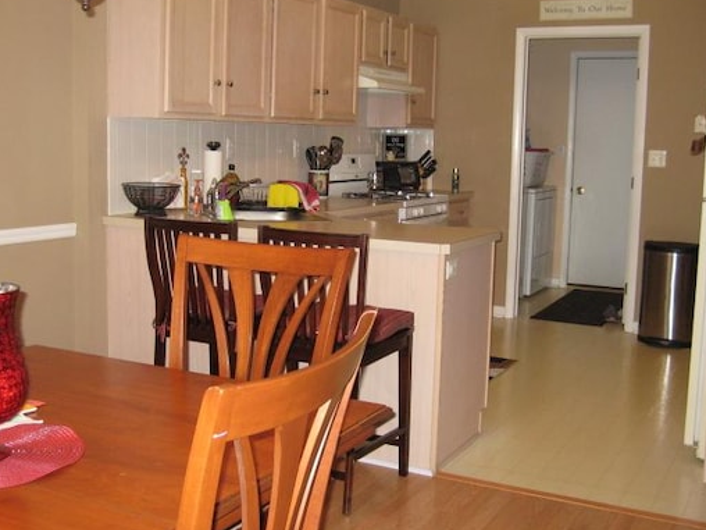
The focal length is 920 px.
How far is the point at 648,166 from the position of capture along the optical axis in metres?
6.24

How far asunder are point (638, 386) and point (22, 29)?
3.52 metres

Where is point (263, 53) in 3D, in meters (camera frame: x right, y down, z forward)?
(-0.45, -1.06, 4.57)

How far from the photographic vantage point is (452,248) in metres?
3.41

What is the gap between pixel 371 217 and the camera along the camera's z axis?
525 centimetres

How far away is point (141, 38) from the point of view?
3.90 m

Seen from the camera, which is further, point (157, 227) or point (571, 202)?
point (571, 202)

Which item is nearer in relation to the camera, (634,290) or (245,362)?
(245,362)

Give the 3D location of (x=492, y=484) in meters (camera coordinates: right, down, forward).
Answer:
(0.52, 0.81, 3.44)

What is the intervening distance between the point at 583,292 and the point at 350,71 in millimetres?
3468

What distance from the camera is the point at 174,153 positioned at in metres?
4.48

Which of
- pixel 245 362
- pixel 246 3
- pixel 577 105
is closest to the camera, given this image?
pixel 245 362

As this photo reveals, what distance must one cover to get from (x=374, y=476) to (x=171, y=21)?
6.82 feet

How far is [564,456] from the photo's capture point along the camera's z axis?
12.5 feet

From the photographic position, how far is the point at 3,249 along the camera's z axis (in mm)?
3590

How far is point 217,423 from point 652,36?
582 centimetres

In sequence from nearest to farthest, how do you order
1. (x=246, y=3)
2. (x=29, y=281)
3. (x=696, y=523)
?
1. (x=696, y=523)
2. (x=29, y=281)
3. (x=246, y=3)

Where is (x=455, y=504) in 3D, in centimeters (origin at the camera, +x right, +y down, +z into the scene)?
(36, 84, 325)

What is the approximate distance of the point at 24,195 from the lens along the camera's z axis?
144 inches

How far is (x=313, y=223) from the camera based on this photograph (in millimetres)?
3945

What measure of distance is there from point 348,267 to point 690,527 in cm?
178

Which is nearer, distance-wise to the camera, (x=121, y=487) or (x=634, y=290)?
(x=121, y=487)

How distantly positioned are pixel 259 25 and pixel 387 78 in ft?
4.69
